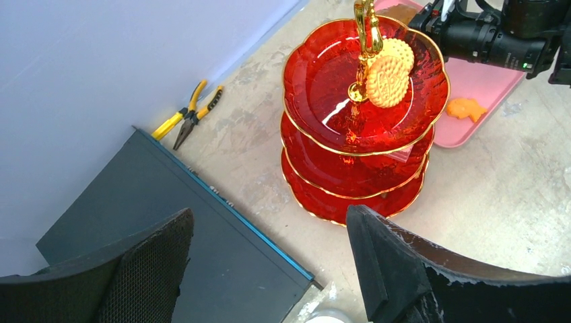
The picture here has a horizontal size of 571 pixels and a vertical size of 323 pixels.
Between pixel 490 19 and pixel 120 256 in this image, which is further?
pixel 490 19

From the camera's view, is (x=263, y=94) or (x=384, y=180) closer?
(x=384, y=180)

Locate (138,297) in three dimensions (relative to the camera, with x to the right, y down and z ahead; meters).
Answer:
(-0.048, 0.042, 0.091)

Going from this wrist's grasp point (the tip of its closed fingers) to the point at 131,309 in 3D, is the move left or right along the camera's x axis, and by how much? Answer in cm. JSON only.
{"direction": "left", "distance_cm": 4.0}

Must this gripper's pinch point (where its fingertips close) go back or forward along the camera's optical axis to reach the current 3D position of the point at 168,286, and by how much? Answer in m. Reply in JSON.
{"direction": "back", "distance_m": 0.034}

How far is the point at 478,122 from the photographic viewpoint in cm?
48.0

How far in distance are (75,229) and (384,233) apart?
616 millimetres

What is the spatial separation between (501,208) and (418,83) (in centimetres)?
29.3

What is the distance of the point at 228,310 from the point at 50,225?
1.344 ft

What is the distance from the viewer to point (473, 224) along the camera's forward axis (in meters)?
0.440

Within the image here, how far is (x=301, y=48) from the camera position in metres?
0.296

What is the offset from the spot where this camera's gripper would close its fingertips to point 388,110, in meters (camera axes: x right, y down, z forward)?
(0.103, -0.077, 0.131)

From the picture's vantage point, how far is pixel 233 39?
2.010 ft

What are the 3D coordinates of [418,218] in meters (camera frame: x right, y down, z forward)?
(0.205, 0.086, 0.459)

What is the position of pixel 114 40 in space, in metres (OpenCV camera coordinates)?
(-0.282, -0.200, 0.462)

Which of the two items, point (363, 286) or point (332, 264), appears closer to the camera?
point (363, 286)

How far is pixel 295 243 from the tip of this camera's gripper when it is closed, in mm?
354

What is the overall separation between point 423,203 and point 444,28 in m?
0.257

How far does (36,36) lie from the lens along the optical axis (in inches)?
15.52

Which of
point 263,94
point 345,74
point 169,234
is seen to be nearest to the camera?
point 169,234

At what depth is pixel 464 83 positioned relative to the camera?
0.508 meters

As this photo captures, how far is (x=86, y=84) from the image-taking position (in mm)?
474

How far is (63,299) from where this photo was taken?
0.198ft

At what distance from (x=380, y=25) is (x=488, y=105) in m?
0.310

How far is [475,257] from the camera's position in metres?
0.426

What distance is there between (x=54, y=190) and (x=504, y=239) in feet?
2.558

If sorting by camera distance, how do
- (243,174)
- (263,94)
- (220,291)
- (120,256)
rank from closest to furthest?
(120,256)
(220,291)
(243,174)
(263,94)
